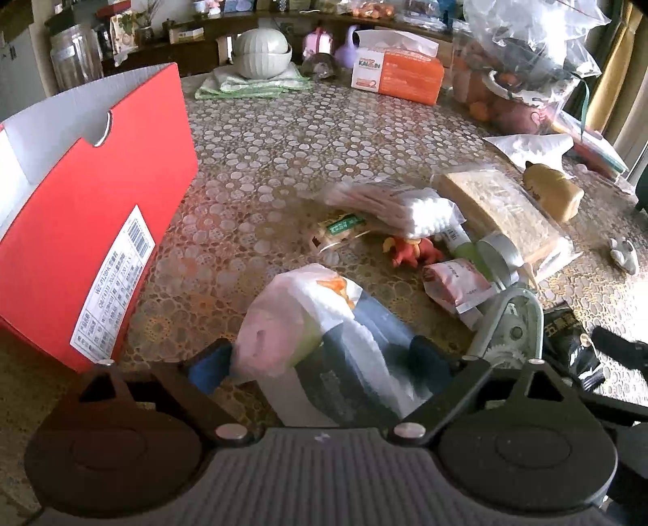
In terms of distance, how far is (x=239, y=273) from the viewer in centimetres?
19.5

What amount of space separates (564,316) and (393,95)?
381 millimetres

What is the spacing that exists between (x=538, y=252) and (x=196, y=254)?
0.855ft

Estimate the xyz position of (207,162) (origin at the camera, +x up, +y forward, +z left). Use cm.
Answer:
(10.4, 26.9, 11.1)

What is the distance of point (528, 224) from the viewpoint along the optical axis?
0.213 meters

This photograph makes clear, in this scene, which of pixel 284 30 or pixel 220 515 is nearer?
pixel 220 515

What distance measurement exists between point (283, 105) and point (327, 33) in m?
1.376

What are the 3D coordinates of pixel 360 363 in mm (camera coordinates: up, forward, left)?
(-36, 110, -15)

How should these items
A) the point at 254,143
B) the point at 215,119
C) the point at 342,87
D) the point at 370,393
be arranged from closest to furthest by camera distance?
1. the point at 370,393
2. the point at 254,143
3. the point at 215,119
4. the point at 342,87

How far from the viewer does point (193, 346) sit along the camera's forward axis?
0.163 meters

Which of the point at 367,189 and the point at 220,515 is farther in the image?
the point at 367,189

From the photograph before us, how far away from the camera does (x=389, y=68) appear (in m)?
0.358

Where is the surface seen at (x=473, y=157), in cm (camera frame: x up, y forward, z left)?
(13.3, 31.2, -18.2)

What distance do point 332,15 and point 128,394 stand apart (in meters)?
1.697

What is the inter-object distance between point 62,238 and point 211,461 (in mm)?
123

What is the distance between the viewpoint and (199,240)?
0.210 meters

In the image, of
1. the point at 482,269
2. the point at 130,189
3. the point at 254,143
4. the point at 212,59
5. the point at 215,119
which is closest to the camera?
the point at 130,189

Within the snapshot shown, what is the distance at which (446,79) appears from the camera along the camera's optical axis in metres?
0.412

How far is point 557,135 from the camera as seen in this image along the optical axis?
0.304 metres

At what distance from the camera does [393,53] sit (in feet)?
1.132

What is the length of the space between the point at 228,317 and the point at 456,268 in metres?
0.145

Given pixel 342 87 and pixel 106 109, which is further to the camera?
pixel 342 87

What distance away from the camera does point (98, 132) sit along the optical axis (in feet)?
0.699
